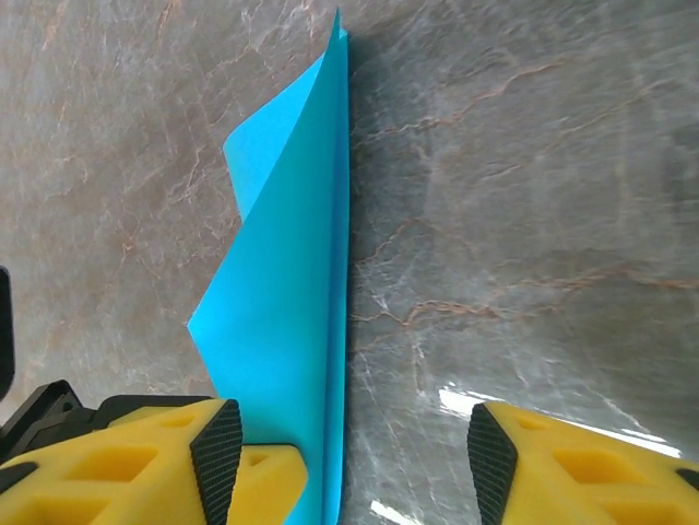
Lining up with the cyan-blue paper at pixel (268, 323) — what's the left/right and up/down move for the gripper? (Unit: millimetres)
left by 25 mm; up by 2 mm

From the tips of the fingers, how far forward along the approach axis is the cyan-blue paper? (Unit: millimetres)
approximately 33 mm

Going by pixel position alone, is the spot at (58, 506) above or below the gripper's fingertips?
below

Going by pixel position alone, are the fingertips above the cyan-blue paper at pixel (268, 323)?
no

